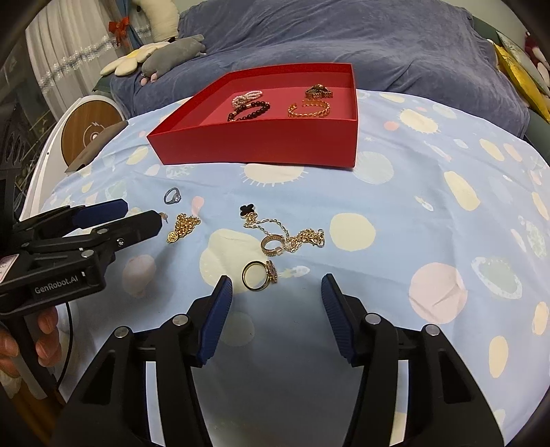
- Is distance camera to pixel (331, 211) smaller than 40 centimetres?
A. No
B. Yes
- B. Yes
